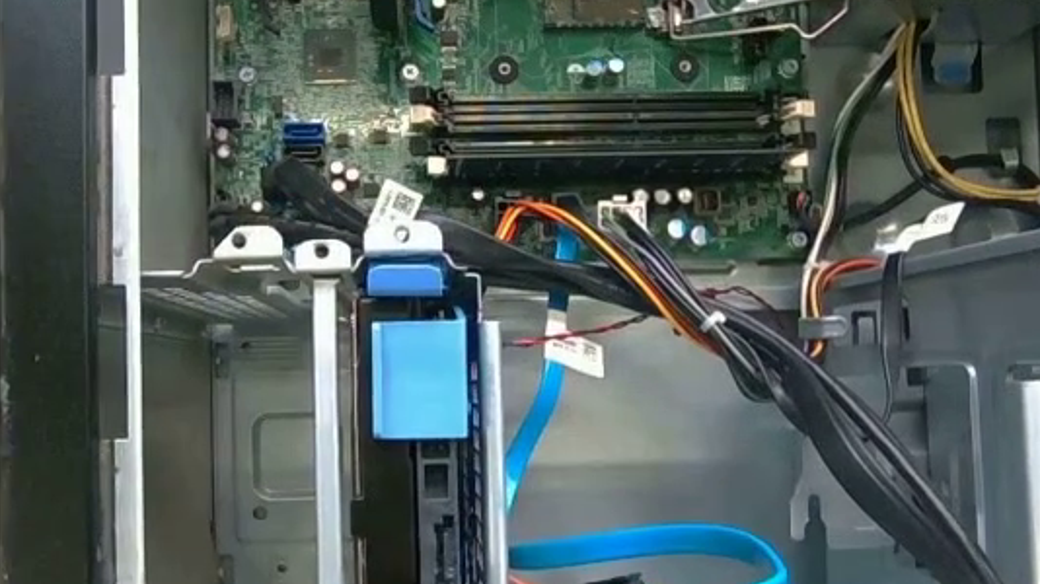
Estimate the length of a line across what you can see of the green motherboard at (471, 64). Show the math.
Real size ≈ 24.2 cm
Edges: (213, 64), (801, 64)
Size in the image = 801 - 213 = 588 px
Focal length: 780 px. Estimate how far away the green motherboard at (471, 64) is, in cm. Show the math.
Distance = focal length · real size / size in the image = 780 · 24.2 / 588 = 32.1 cm
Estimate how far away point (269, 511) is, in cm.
32.1
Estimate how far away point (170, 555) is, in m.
0.241
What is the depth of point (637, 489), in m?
0.329
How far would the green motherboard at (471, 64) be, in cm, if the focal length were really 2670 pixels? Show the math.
Distance = focal length · real size / size in the image = 2670 · 24.2 / 588 = 109.9 cm
